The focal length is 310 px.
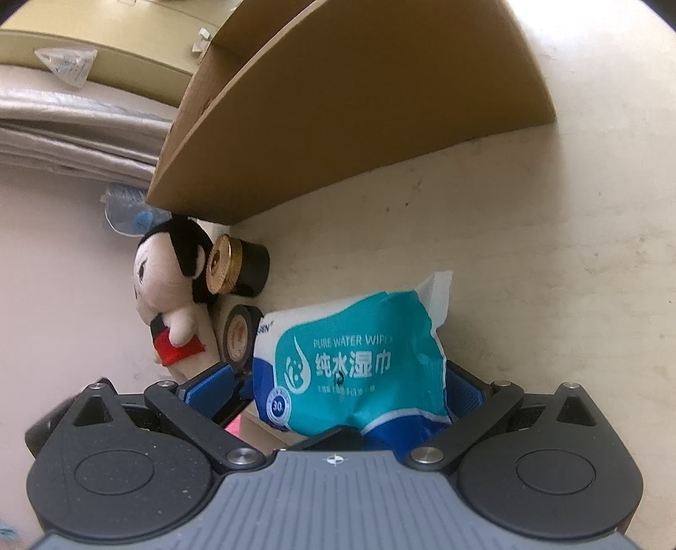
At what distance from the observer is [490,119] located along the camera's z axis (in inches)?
4.93

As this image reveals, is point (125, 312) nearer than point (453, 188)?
No

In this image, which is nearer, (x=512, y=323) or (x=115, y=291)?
(x=512, y=323)

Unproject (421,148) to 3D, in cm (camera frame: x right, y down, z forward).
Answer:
(4.9, -8.2, 16.5)

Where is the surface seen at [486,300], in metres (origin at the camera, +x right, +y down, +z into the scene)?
(0.070, 0.005, 0.135)

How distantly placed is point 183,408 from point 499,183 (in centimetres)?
16.1

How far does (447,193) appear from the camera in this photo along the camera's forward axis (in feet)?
0.514

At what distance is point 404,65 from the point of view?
0.103m

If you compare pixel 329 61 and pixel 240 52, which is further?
pixel 240 52

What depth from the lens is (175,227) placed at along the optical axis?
307mm

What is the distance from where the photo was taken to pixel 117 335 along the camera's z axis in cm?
110.8

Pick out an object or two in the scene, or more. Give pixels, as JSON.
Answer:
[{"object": "beige cabinet", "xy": [102, 51]}]

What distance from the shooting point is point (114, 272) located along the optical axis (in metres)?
1.078

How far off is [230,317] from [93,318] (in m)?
1.184

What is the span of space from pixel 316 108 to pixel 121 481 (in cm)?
16.6

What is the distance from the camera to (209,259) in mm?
284

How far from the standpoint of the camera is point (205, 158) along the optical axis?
195 millimetres

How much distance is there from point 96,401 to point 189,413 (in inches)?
1.30
